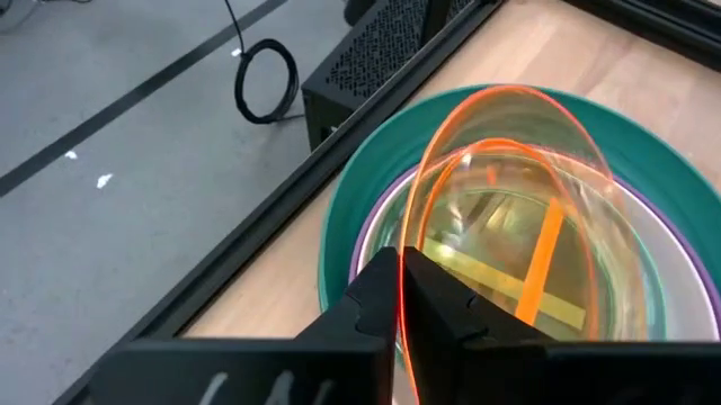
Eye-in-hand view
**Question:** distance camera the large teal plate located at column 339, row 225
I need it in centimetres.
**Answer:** ~21.4 cm

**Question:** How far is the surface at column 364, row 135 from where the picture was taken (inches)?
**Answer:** ~11.5 in

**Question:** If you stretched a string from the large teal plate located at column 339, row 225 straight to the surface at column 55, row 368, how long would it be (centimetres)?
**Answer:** ~124.5 cm

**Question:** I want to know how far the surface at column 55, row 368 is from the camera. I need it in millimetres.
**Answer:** ~1011 mm

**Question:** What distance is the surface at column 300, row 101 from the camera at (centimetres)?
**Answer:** ~147.0 cm

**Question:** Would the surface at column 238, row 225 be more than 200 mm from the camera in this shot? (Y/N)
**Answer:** Y

